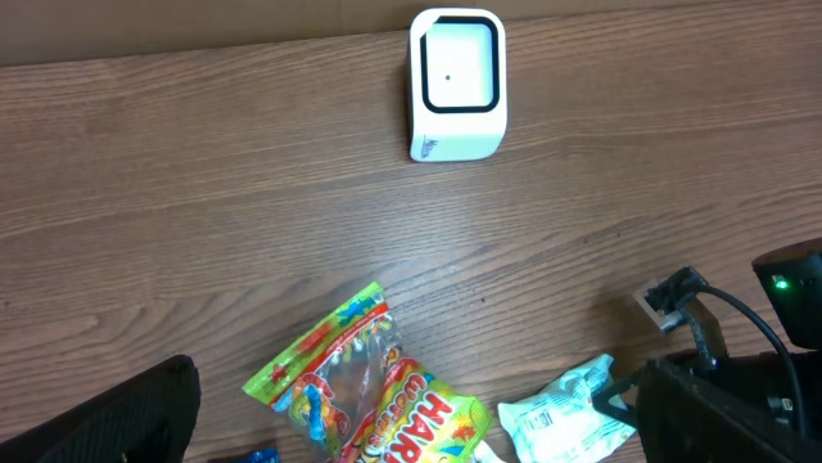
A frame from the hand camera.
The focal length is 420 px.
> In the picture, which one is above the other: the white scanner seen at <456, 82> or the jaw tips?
The white scanner seen at <456, 82>
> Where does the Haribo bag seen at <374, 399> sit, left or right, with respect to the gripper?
Left
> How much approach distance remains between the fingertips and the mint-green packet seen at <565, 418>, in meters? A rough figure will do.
0.18 meters
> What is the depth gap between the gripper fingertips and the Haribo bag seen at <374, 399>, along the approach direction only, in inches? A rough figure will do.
7 inches
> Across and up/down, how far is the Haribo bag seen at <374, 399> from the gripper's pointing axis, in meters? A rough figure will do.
0.03 meters left; 0.20 meters down
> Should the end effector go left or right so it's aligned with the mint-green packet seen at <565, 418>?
Right
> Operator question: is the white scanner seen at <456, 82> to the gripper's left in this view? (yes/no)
No
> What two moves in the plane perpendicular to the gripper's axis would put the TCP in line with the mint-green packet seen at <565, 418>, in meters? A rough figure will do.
0.13 meters right; 0.23 meters down
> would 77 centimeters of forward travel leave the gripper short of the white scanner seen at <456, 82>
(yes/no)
No
